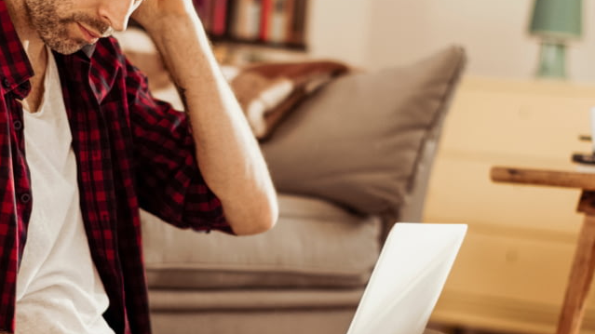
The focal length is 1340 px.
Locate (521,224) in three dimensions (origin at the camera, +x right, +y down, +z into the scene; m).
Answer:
(0.61, 0.16, 3.68)

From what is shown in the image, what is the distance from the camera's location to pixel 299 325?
2727mm

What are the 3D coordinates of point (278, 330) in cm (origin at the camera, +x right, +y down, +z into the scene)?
(-4, 33, 268)

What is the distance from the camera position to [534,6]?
4.02m

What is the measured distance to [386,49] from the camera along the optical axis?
183 inches

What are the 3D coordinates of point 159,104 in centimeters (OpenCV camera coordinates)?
(-18, -8, 175)

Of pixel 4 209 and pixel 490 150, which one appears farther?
pixel 490 150

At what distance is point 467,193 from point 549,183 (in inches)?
71.6

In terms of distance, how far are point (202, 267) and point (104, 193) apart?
907mm

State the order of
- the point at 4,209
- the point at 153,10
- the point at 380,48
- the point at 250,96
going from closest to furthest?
the point at 4,209, the point at 153,10, the point at 250,96, the point at 380,48

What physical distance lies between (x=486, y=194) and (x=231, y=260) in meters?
1.38

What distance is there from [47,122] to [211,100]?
0.75 feet

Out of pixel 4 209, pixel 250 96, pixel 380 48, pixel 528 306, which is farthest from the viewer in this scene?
pixel 380 48

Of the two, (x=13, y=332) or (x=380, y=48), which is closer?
(x=13, y=332)

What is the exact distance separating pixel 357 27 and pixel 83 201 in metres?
3.17

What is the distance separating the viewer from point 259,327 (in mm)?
2631

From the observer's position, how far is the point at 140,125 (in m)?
1.72

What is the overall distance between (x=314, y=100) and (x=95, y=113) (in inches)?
55.1

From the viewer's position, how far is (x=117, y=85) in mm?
1670

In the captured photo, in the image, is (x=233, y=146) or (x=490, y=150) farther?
(x=490, y=150)

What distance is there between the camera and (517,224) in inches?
145

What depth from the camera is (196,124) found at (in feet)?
5.55

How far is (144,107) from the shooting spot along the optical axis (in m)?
1.72
